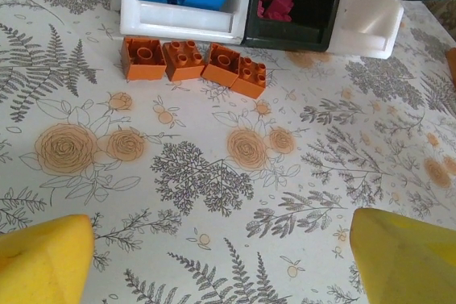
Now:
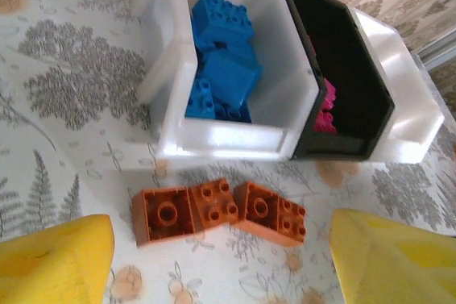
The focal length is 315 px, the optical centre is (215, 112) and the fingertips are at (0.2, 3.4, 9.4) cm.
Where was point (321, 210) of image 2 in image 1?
[290, 80]
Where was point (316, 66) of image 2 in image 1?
out of view
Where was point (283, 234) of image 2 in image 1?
[245, 79]
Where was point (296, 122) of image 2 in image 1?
[239, 6]
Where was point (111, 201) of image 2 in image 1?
[107, 55]
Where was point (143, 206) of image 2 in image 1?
[125, 46]
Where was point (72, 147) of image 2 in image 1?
[75, 24]
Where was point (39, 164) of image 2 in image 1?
[53, 31]
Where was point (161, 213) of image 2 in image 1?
[140, 52]
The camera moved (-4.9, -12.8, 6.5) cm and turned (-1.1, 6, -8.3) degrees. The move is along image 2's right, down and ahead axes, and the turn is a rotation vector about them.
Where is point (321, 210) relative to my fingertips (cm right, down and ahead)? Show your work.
Same point in image 1: (290, 80)
Lens distortion: small
Without the rotation = (290, 80) rotated by (1.1, -6, 8.3) degrees = (260, 83)
Shift in y = 83 - 210 = -127 px
Pixels from centre = 83 - 112 = -29 px
Depth = (focal length * move down - pixels from centre * move ahead) / shift = (315 * (-12.8) - (-29) * 6.5) / (-127) = (-4032 - (-188.5)) / (-127) = -3843.5 / (-127) = 30.3 cm
Right of the camera = (x - centre x) * depth / focal length = (321 - 215) * 30.3 / 315 = 10.2 cm
Down from the camera = (y - centre y) * depth / focal length = (210 - 112) * 30.3 / 315 = 9.4 cm
Offset = (right, down, depth) - fingertips = (10.2, 9.4, 30.3) - (0.2, 3.4, 9.4) = (10.0, 6.0, 20.9) cm
Between the fingers? no
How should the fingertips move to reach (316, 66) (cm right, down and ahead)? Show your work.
Same point in image 1: out of view, so can't triangulate
Depth by eye ≈ 26.0 cm
Right of the camera = (x - centre x) * depth / focal length = (316 - 215) * 26.0 / 315 = 8.3 cm
Down from the camera = (y - centre y) * depth / focal length = (66 - 112) * 26.0 / 315 = -3.8 cm
Offset = (right, down, depth) - fingertips = (8.3, -3.8, 26.0) - (0.2, 3.4, 9.4) = (8.1, -7.2, 16.6) cm
Between the fingers? no
